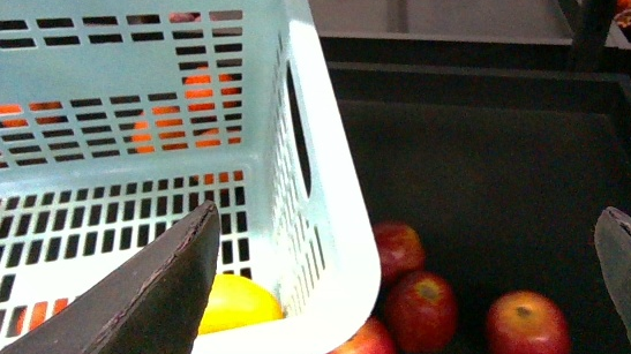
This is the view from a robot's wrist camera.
How far is the basket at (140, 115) in front of your fingers, counting only the gripper's forward direction? [cm] 28.2 centimetres
left or right for the basket Left
